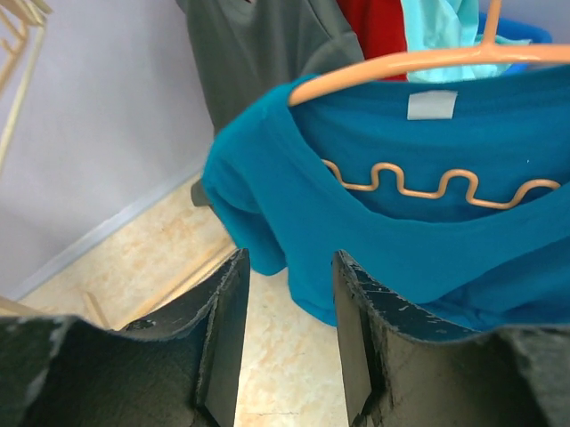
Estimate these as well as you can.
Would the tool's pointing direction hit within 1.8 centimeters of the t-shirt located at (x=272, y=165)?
Nope

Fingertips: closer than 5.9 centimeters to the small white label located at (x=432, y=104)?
Nope

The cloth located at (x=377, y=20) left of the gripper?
Nope

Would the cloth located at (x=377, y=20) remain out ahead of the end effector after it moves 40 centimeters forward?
Nope

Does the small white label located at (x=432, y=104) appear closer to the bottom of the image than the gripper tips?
Nope

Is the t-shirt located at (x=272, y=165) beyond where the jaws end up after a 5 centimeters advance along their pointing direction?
Yep

